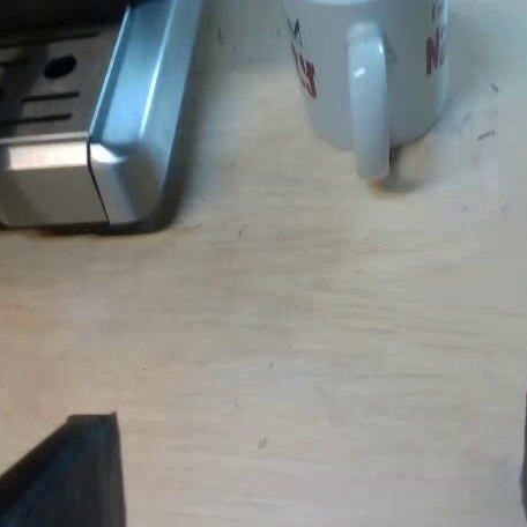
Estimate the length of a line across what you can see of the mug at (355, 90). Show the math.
Real span ≈ 7.7 cm
Endpoints: (303, 90), (447, 90)
Span in pixels = 447 - 303 = 144 px
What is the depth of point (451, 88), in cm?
40.4
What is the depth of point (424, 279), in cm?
33.5
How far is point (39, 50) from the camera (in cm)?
39.2
